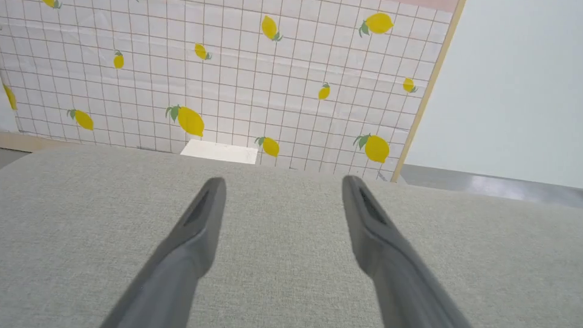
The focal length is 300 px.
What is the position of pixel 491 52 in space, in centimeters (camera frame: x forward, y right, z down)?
(102.0, 67.5, -37.9)

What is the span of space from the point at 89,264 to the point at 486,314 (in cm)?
33.7

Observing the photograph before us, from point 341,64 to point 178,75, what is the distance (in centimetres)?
46.7

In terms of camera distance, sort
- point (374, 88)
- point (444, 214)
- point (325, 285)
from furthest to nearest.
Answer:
point (374, 88) → point (444, 214) → point (325, 285)

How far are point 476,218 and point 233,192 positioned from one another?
31.5 centimetres

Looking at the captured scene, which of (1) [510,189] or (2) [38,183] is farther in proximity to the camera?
(1) [510,189]

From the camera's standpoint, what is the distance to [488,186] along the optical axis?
1.214 meters

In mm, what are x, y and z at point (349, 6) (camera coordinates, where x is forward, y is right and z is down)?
(768, 148, -409)

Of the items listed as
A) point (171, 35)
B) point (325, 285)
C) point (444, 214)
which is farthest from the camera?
point (171, 35)

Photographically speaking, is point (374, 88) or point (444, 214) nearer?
point (444, 214)

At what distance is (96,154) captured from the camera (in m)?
0.397

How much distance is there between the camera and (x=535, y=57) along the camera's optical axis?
1033 mm

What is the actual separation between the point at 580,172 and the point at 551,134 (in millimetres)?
275

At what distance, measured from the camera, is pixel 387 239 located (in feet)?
0.261

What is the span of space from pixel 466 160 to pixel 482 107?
0.731 feet

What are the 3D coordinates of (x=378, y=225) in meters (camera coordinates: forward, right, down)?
(0.085, 0.025, 0.017)

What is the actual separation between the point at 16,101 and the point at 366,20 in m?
1.090

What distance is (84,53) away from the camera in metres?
0.794

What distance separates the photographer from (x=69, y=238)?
0.251 meters

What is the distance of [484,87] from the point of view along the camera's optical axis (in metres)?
1.080

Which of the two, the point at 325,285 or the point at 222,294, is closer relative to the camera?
the point at 222,294

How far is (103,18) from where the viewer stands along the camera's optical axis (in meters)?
0.751

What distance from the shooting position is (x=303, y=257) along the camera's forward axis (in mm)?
278
